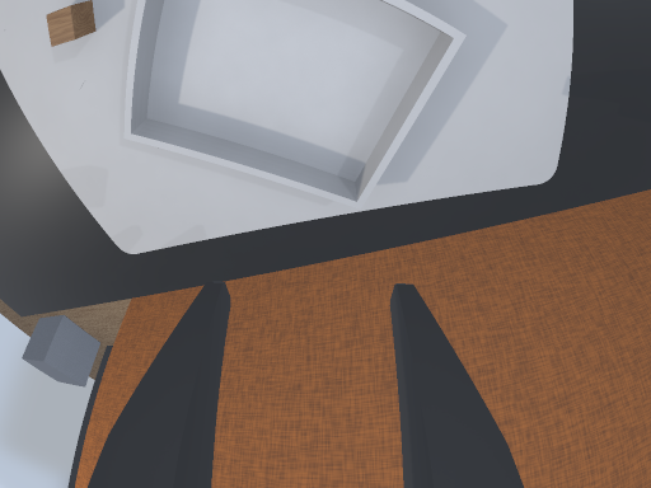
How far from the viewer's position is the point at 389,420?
0.468m

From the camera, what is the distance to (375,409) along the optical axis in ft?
1.602

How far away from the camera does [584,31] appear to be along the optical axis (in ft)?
0.459

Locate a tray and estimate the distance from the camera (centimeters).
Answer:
[285, 85], 19.2 centimeters

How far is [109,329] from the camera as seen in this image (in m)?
2.169

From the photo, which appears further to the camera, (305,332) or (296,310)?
(296,310)

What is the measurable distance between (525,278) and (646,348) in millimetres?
303

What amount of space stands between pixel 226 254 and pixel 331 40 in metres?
0.231

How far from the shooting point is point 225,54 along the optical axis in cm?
17.4

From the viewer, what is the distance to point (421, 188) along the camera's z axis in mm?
254

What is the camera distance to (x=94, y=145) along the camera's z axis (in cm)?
22.0

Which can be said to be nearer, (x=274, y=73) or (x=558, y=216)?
(x=274, y=73)

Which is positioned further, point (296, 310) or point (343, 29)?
point (296, 310)

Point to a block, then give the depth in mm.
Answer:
[71,23], 124 mm

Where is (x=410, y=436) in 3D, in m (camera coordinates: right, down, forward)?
(0.025, 0.056, 0.079)

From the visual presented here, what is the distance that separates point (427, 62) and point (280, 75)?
9.5 cm

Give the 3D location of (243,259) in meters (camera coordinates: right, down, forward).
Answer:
(-0.086, 0.017, 0.326)

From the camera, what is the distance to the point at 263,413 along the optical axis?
21.33 inches

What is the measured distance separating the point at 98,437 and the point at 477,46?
1.041 m
